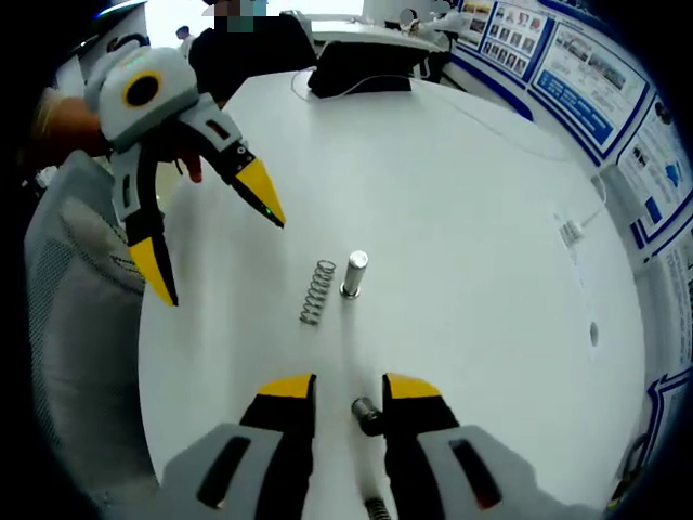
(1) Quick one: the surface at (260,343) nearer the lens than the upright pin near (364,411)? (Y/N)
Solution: N.
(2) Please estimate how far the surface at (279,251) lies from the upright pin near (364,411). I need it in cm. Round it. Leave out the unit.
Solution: 15
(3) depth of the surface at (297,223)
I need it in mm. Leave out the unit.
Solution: 211
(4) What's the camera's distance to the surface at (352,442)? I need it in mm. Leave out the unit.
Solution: 136
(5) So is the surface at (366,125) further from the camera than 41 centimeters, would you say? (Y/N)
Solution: N.
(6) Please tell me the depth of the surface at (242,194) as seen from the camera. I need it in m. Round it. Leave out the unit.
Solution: 0.14
